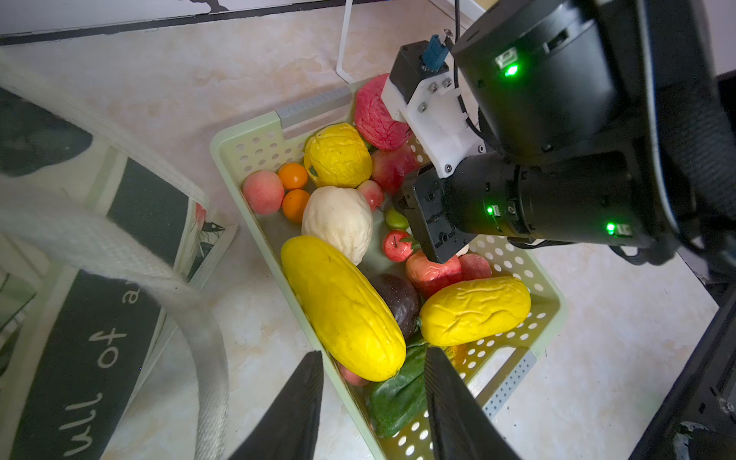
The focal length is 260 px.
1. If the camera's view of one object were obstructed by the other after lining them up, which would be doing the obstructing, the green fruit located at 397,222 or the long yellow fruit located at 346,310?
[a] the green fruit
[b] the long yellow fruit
[b]
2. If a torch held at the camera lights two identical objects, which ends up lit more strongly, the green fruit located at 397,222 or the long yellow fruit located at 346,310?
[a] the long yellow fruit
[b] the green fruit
[a]
